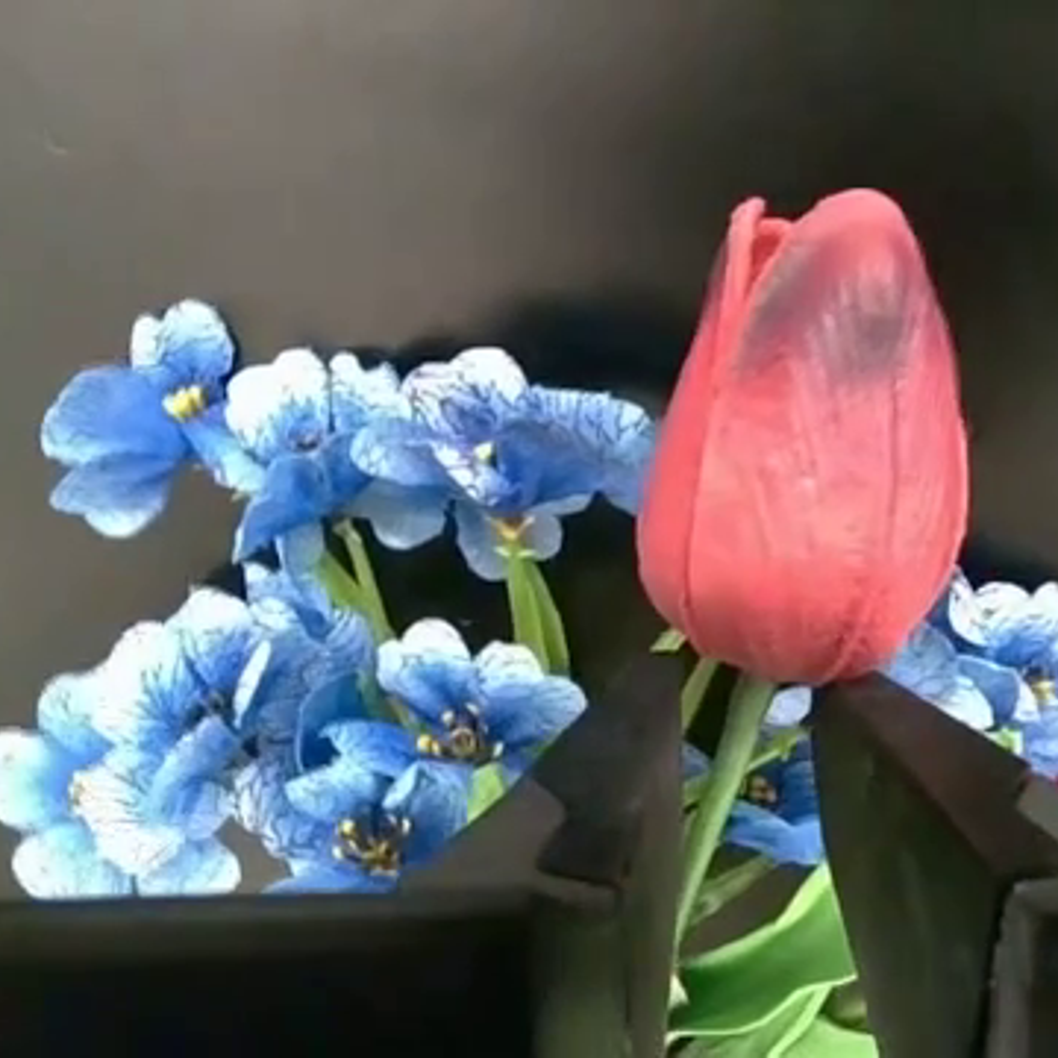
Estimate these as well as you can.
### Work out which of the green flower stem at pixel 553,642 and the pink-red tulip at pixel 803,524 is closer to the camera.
the pink-red tulip

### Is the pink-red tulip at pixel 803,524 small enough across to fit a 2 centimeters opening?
nope

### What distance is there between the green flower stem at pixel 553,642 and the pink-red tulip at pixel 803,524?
roughly 5.3 centimeters

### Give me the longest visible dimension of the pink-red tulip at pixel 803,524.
roughly 4.6 centimeters

